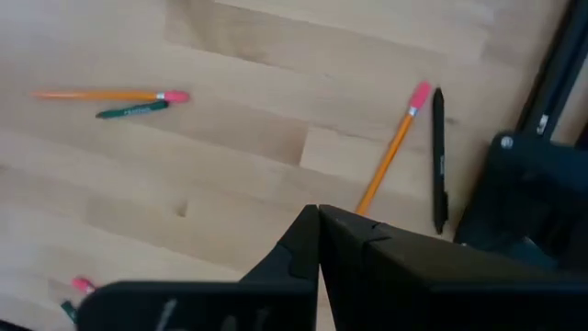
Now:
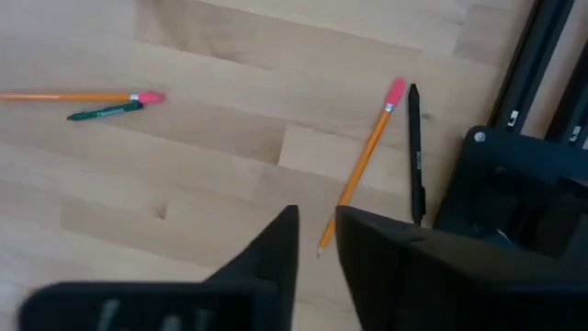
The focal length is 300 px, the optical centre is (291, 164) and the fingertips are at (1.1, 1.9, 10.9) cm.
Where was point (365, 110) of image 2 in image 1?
[388, 113]
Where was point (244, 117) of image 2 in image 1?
[267, 118]
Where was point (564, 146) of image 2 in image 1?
out of view
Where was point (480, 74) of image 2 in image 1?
[508, 78]
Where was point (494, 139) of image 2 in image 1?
[522, 145]
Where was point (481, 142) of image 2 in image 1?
[509, 148]
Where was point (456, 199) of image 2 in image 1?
[482, 205]
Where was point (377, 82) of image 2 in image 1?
[402, 85]
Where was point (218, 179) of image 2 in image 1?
[238, 179]
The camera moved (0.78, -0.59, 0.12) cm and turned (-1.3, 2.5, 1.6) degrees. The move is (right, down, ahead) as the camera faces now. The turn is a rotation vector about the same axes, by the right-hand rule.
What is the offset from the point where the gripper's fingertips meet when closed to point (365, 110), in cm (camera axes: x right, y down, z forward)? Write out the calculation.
In image 1: (388, 113)
Lens distortion: small
Without the rotation = (388, 113) rotated by (1.3, -2.5, -1.6) degrees = (373, 104)
Shift in x = 373 - 365 = 8 px, too small to triangulate
Depth: about 28.8 cm
Right of the camera = (x - centre x) * depth / focal length = (365 - 291) * 28.8 / 300 = 7.1 cm
Down from the camera = (y - centre y) * depth / focal length = (110 - 164) * 28.8 / 300 = -5.2 cm
From the fingertips = (right, down, depth) - fingertips = (7.1, -5.2, 28.8) - (1.1, 1.9, 10.9) = (6.0, -7.1, 17.9) cm
Would closing now pinch that exact spot? no
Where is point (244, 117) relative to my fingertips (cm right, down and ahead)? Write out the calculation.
In image 1: (267, 118)
Lens distortion: small
Without the rotation = (267, 118) rotated by (1.3, -2.5, -1.6) degrees = (252, 112)
Shift in x = 252 - 244 = 8 px, too small to triangulate
Depth: about 30.6 cm
Right of the camera = (x - centre x) * depth / focal length = (244 - 291) * 30.6 / 300 = -4.8 cm
Down from the camera = (y - centre y) * depth / focal length = (117 - 164) * 30.6 / 300 = -4.8 cm
From the fingertips = (right, down, depth) - fingertips = (-4.8, -4.8, 30.6) - (1.1, 1.9, 10.9) = (-5.9, -6.7, 19.7) cm
Would closing now pinch that exact spot? no
